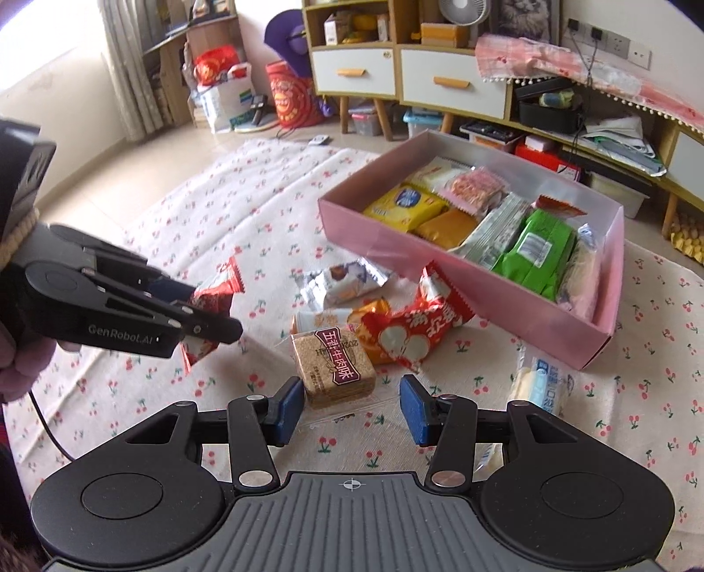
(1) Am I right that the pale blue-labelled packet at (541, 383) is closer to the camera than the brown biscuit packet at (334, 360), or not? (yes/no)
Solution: No.
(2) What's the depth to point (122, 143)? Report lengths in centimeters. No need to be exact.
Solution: 183 centimeters.
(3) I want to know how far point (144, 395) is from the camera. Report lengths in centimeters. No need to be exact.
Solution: 21 centimeters.
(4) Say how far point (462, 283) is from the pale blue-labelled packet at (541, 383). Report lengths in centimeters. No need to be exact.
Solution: 9 centimeters.
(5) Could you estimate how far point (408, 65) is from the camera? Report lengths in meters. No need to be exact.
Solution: 0.87 meters.
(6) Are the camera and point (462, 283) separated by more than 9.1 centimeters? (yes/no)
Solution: Yes.
